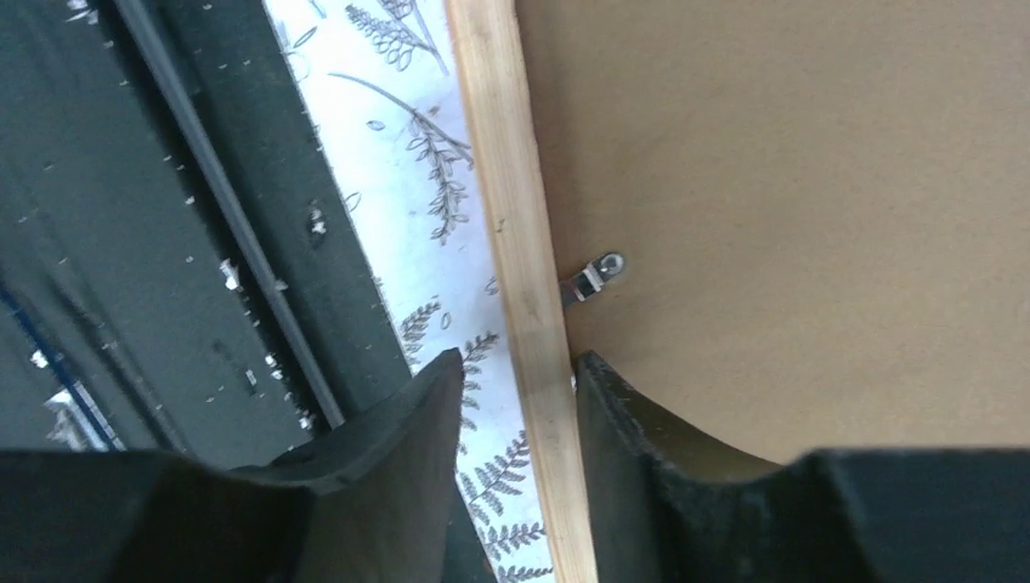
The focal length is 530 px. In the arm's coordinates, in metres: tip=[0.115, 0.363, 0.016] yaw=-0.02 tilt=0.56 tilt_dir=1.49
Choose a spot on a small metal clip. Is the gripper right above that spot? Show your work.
Small metal clip: pixel (584, 284)
Where the gripper would land: (517, 360)
Offset right in the image ≈ 0.021 m
Offset up in the image ≈ 0.019 m
Image right, in the arm's axes = (cos(yaw), sin(yaw)) = (cos(-0.02), sin(-0.02)) = (1.000, -0.020)
Image up, in the arm's axes = (-sin(yaw), cos(yaw)) = (0.020, 1.000)
Move = offset right × image right + offset up × image up = 0.021 × (1.000, -0.020) + 0.019 × (0.020, 1.000) = (0.021, 0.019) m
New position = tip + move = (0.115, 0.363) + (0.021, 0.019) = (0.136, 0.382) m
Distance to move = √(0.021² + 0.019²) = 0.028 m
Lined up (within 0.02 m)? 0.028 ≥ 0.02, so no
